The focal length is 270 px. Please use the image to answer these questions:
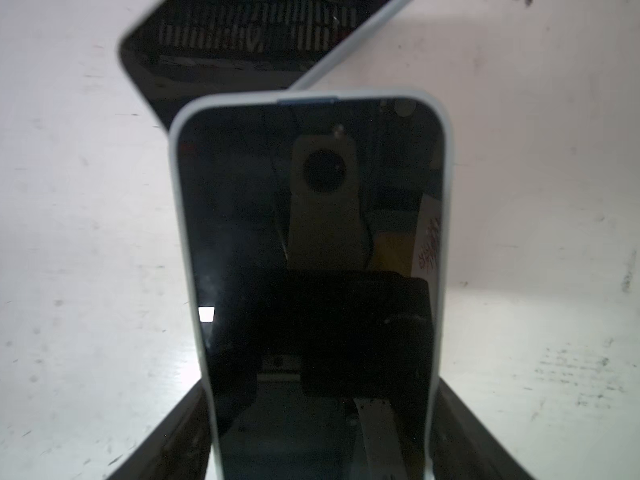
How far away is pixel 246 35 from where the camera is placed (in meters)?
0.131

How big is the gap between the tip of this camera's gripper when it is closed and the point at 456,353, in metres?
0.092

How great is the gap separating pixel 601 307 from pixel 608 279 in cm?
1.4

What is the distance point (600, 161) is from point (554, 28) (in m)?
0.066

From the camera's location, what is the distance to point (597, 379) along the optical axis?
14.7 centimetres

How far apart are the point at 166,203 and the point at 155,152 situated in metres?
0.027

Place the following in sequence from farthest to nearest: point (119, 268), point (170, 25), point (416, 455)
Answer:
point (119, 268)
point (170, 25)
point (416, 455)

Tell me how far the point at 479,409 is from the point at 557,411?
4.1cm

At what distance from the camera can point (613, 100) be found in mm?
133

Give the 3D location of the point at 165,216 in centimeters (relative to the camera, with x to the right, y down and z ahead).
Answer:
(-8.6, -1.2, 15.0)

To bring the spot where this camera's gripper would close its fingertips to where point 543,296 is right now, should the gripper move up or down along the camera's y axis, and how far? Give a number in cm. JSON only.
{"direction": "up", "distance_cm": 2.2}

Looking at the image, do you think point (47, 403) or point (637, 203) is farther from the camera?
point (47, 403)

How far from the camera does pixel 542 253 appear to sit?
5.60 inches

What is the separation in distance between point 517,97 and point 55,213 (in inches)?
10.10

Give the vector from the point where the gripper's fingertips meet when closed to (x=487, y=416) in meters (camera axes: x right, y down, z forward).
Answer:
(0.093, 0.042, 0.056)

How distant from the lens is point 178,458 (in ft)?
0.235

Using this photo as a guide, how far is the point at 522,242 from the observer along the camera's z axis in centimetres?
14.2

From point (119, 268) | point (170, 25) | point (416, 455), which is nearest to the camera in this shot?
point (416, 455)

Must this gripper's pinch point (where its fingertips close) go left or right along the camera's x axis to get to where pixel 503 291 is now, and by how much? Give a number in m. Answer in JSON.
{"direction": "right", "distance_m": 0.098}

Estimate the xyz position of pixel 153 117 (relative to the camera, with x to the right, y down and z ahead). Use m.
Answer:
(-0.091, -0.062, 0.146)

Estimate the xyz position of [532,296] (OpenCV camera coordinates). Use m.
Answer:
(0.113, 0.028, 0.144)

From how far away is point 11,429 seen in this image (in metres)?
0.167

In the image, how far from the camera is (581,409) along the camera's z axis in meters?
0.149

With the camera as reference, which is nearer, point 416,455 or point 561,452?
point 416,455

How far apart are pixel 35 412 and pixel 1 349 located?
0.041m

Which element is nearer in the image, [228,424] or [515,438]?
[228,424]

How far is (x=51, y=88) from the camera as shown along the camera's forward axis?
0.147 m
